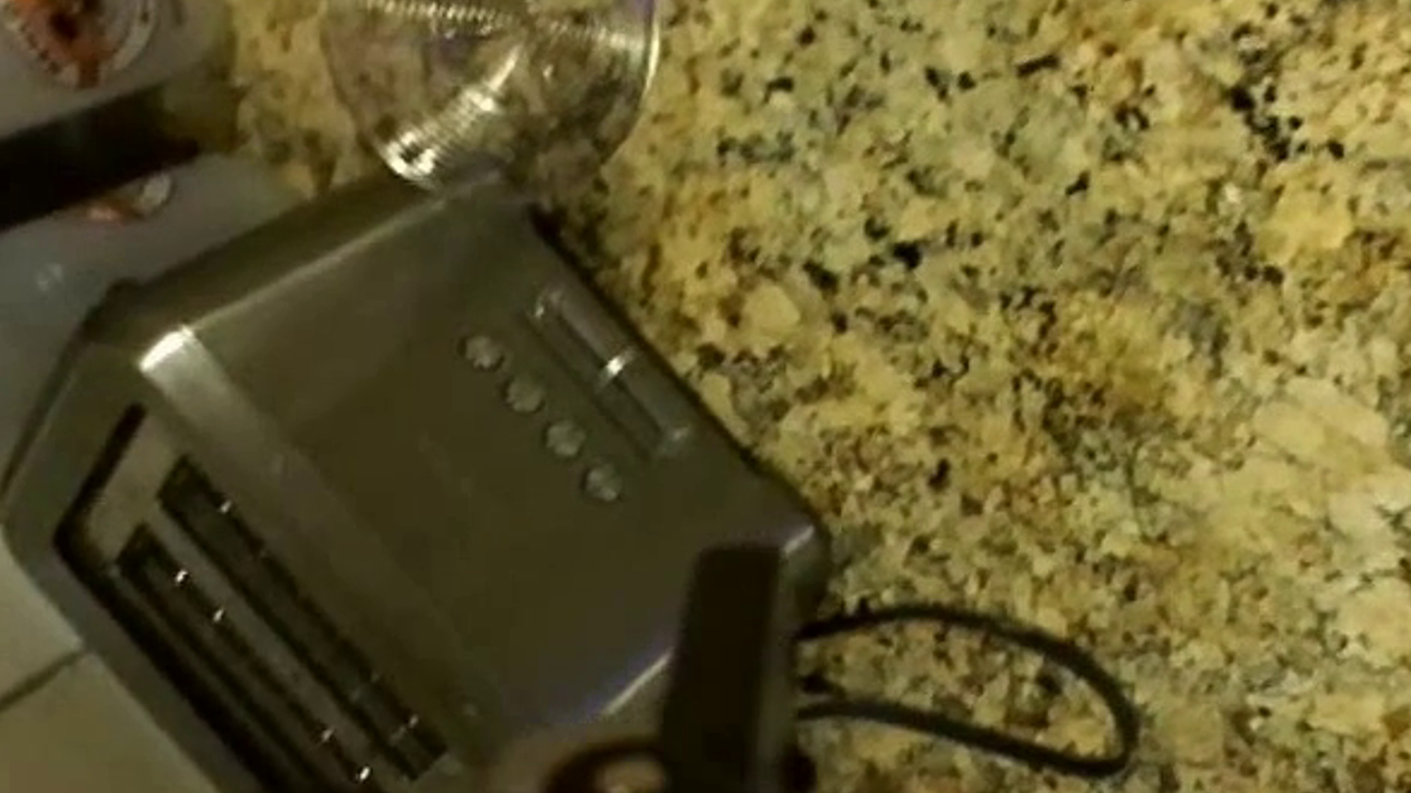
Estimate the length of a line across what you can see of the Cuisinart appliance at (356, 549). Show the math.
Physical size ≈ 24.5 cm
Endpoints: (166, 729), (611, 310)
Size in pixels = √((611 − 166)² + (729 − 310)²) = 611 px
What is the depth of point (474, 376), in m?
0.683
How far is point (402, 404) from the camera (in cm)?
65.7
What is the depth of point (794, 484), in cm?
76.9
